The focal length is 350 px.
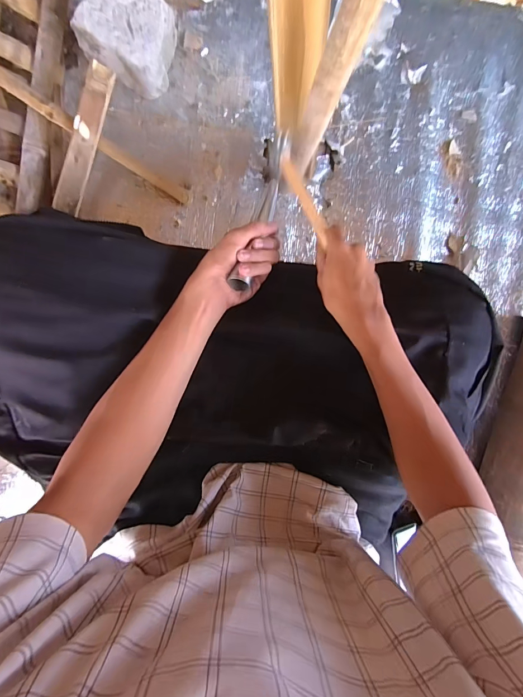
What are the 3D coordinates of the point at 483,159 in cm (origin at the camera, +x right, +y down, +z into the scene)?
(41.2, -35.1, 62.3)

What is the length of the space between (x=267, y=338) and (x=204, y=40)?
1.792 feet

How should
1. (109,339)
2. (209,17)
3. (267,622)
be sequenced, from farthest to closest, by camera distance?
1. (209,17)
2. (109,339)
3. (267,622)

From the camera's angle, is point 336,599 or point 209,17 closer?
point 336,599

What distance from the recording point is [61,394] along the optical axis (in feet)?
1.279

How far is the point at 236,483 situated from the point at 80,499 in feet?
0.546

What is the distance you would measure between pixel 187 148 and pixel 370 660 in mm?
700

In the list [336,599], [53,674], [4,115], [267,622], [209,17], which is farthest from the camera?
[209,17]

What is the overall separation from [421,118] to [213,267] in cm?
50.7

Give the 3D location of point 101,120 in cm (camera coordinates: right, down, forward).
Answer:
(-24.2, -34.8, 53.5)

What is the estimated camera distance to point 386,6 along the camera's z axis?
608mm

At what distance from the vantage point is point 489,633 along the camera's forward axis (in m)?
0.247

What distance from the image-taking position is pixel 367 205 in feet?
2.002

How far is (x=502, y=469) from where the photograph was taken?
0.539 meters

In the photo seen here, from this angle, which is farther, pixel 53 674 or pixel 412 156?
pixel 412 156

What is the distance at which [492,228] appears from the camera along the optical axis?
62.5 cm

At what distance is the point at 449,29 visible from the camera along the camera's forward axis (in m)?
0.612

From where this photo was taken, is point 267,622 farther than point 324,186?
No

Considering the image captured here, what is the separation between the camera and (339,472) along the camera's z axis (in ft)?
1.472

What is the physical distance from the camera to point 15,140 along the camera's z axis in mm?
546

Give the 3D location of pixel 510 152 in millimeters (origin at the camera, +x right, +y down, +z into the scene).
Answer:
(462, -364, 620)

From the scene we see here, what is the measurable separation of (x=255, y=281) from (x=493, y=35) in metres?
0.658

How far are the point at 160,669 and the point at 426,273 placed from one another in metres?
0.499
